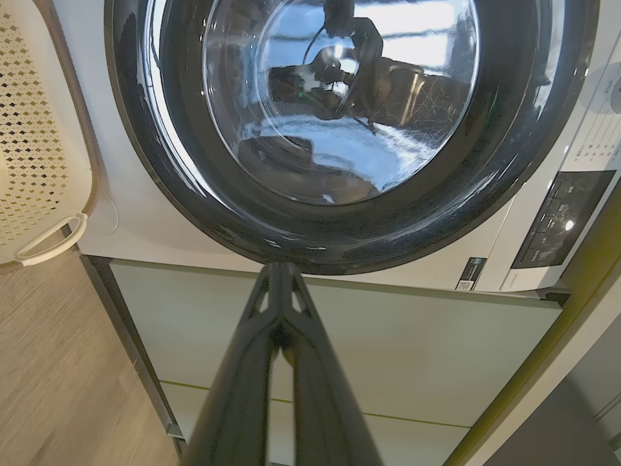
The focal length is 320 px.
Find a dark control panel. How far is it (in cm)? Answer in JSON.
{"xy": [563, 217], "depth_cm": 39.3}
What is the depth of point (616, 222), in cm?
37.9
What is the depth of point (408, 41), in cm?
32.8
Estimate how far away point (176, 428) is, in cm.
99.0
